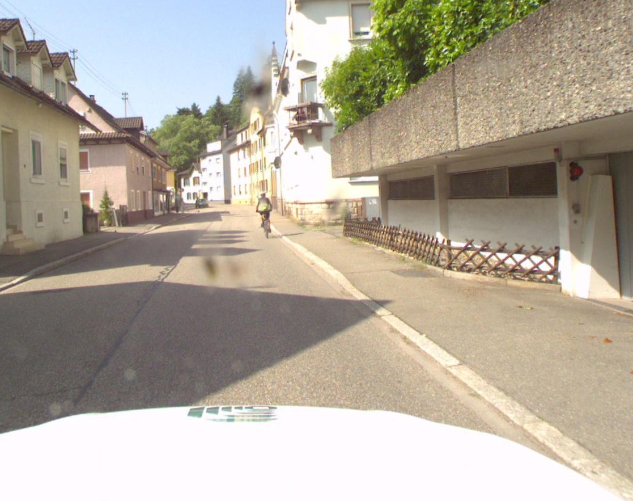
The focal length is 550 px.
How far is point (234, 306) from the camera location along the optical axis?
7905mm

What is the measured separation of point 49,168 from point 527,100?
18.1 meters

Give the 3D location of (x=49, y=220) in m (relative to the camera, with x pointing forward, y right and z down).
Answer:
(19.41, -10.16, -1.05)

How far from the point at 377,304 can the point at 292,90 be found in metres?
23.2

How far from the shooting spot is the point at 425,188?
15.3 metres

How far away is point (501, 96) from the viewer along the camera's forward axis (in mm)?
7205

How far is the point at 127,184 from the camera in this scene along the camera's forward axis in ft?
112

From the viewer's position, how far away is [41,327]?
22.4 ft

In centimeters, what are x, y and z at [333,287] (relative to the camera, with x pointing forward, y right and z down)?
(946, 21, 59)

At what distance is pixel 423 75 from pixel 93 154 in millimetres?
27852

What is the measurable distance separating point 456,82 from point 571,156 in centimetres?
202

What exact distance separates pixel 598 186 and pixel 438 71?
2.83m

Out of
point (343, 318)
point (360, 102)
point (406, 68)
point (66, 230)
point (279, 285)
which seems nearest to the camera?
point (343, 318)

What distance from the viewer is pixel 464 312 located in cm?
732

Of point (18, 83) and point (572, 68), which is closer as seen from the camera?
point (572, 68)

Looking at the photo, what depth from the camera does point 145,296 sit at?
340 inches

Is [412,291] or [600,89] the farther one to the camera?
[412,291]

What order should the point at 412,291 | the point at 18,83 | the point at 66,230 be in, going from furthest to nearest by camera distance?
the point at 66,230 > the point at 18,83 > the point at 412,291

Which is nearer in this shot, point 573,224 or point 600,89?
point 600,89

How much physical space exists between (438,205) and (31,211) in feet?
43.6

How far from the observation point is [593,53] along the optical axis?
215 inches

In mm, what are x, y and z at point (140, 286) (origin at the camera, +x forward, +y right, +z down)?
(9689, -3247, 651)

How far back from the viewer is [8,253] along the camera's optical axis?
1529 centimetres
